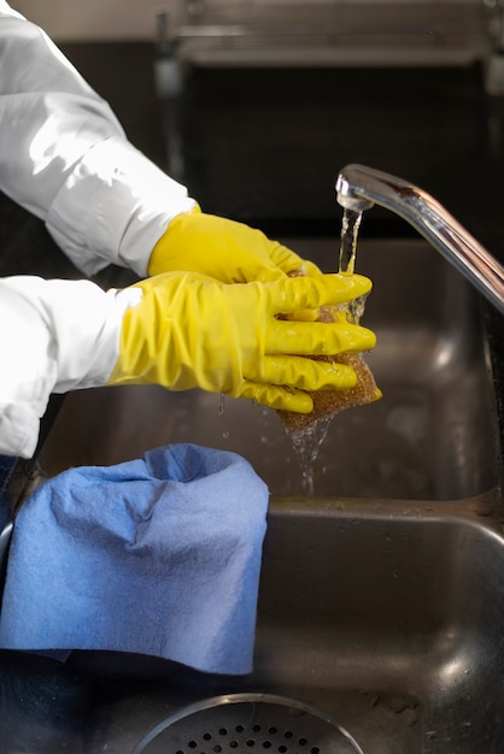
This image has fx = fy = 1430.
What is the length of the sink basin at pixel x=358, y=441 at its widest or tallest, whichever is longer?
=> 0.450 meters
Give your best guess for how wide the brown sponge at pixel x=334, y=396 is.
=> 0.077 meters
Which one is deeper in the image, the brown sponge at pixel x=334, y=396 or the sink basin at pixel x=358, y=441?
=> the sink basin
From the yellow rubber glove at pixel x=239, y=337, how far is the brown sponge at pixel x=334, y=396?
=> 0.112 meters
